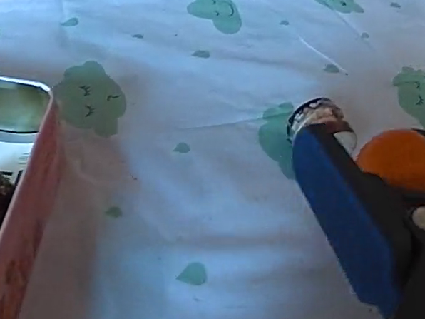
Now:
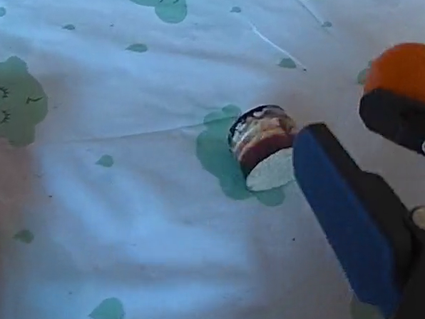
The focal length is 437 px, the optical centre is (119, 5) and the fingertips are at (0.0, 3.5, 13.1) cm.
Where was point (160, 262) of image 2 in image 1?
[235, 232]
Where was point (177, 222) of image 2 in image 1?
[247, 198]
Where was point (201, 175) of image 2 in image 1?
[264, 160]
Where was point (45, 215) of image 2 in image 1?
[131, 194]
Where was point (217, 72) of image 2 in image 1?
[271, 75]
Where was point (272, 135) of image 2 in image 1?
[327, 122]
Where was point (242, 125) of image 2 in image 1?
[299, 116]
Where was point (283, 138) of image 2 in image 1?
[336, 123]
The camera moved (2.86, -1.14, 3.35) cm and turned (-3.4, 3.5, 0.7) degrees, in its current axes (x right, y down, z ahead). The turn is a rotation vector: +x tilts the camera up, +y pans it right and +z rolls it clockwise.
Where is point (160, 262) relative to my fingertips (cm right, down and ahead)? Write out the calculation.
Same point in image 1: (235, 232)
Lens distortion: significant, but it mostly cancels in the depth
With the camera's turn undone = (235, 232) rotated by (3.4, -3.5, -0.7) degrees = (207, 196)
Disparity in y = 196 - 262 = -66 px
Pixels from centre = 196 - 5 = 191 px
Depth = (focal length * move down - pixels from centre * move ahead) / disparity = (437 * (-1.14) - 191 * 3.35) / (-66) = (-498.18 - 639.85) / (-66) = -1138.03 / (-66) = 17.2 cm
Right of the camera ≈ 1.9 cm
Down from the camera ≈ 11.5 cm
From the fingertips = (right, down, depth) - fingertips = (1.9, 11.5, 17.2) - (0.0, 3.5, 13.1) = (1.9, 8.0, 4.1) cm
Between the fingers? no
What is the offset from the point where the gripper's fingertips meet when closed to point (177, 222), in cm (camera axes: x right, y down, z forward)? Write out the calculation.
Same point in image 1: (247, 198)
Lens distortion: significant, but it mostly cancels in the depth
With the camera's turn undone = (247, 198) rotated by (3.4, -3.5, -0.7) degrees = (218, 164)
Disparity in y = 164 - 222 = -58 px
Pixels from centre = 164 - 5 = 159 px
Depth = (focal length * move down - pixels from centre * move ahead) / disparity = (437 * (-1.14) - 159 * 3.35) / (-58) = (-498.18 - 532.65) / (-58) = -1030.83 / (-58) = 17.8 cm
Right of the camera ≈ 2.6 cm
Down from the camera ≈ 9.7 cm
From the fingertips = (right, down, depth) - fingertips = (2.6, 9.7, 17.8) - (0.0, 3.5, 13.1) = (2.6, 6.2, 4.7) cm
Between the fingers? no
